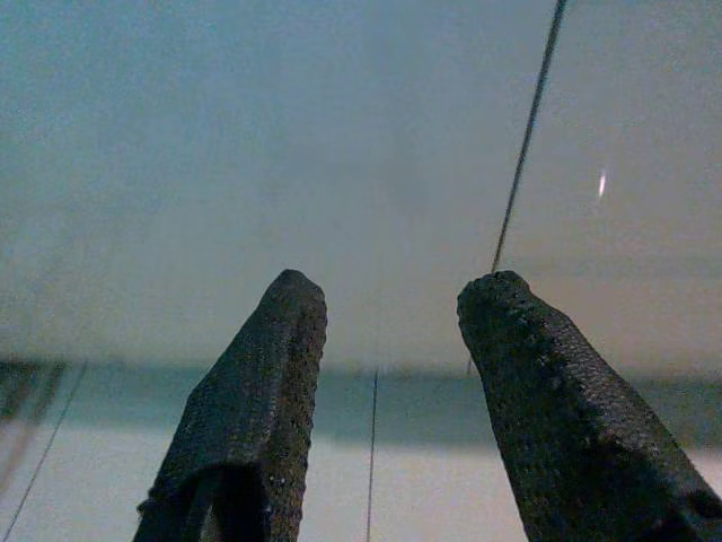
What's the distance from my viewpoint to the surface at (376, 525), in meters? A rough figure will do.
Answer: 0.70
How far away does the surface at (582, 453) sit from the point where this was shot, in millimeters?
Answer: 61
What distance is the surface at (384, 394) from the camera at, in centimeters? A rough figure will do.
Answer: 82
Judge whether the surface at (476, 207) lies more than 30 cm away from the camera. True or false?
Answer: true
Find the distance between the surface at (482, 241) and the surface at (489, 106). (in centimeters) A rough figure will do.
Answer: 17
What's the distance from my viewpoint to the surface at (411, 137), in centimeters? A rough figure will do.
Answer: 41
